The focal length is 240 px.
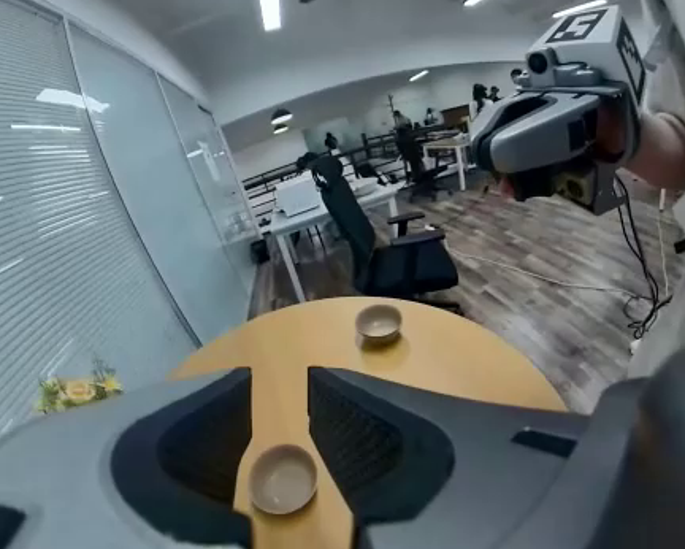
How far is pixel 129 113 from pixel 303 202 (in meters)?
1.395

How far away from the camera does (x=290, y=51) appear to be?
280.2 centimetres

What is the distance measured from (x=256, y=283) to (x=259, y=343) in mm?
2163

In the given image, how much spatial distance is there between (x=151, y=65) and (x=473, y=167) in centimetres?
523.8

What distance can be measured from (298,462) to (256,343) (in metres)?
0.393

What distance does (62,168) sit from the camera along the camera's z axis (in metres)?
0.413

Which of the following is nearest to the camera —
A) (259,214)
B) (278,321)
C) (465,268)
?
(278,321)

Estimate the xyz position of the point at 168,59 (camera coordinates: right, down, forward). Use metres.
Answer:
(-1.635, -2.240, 1.447)

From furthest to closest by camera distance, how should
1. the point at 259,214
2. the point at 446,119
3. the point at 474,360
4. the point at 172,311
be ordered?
the point at 446,119 > the point at 259,214 > the point at 172,311 > the point at 474,360

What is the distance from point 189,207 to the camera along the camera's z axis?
1463 millimetres

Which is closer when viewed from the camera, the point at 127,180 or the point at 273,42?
the point at 127,180

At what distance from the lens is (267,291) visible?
2478 mm

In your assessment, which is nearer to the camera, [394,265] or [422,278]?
[422,278]

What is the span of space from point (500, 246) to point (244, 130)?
462.7 cm

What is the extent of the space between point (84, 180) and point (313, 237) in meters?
3.074

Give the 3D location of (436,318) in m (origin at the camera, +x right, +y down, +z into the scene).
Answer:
(0.246, 0.113, 0.631)

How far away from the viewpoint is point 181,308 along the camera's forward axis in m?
1.063

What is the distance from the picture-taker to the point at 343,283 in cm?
231.2

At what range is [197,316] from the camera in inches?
47.63

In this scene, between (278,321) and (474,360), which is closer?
(474,360)

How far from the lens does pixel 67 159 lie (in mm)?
433

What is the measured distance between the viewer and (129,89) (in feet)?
2.731

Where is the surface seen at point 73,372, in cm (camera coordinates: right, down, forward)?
(-72.2, 30.9, 38.2)
